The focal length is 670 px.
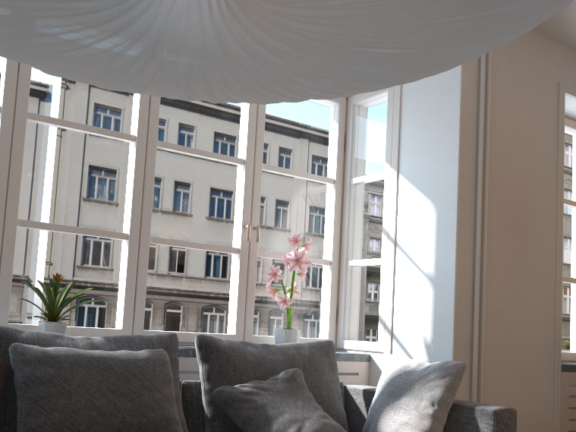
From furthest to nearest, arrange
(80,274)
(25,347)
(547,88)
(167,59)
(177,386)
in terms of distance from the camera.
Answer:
1. (80,274)
2. (547,88)
3. (177,386)
4. (25,347)
5. (167,59)

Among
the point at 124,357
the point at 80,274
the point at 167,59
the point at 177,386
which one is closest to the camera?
the point at 167,59

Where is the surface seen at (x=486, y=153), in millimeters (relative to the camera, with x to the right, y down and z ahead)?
(1091, -339, 3756)

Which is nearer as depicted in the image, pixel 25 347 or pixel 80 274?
pixel 25 347

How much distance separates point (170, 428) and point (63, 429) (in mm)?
425

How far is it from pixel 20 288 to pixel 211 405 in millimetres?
54131

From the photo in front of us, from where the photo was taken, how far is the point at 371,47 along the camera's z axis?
1.24m

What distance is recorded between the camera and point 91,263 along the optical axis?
5186 centimetres

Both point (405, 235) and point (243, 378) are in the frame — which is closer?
point (243, 378)

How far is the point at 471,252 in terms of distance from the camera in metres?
3.65

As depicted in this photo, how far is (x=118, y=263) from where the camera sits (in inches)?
2053

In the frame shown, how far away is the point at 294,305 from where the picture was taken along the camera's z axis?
52.6 meters

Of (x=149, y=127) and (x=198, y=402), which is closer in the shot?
(x=198, y=402)

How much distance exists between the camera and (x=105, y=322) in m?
51.2

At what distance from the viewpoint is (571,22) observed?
4026 mm

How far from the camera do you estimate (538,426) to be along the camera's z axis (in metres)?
3.85

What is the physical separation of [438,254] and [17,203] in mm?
2187

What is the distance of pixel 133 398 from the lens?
256 centimetres

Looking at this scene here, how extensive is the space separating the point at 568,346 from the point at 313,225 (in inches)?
811

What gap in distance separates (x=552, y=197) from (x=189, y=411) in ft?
8.35

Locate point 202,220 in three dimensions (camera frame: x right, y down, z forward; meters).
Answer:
(-6.84, 0.38, 53.41)

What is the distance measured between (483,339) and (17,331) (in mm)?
2338

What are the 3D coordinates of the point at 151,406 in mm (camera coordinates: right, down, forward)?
(-537, 748, 2579)
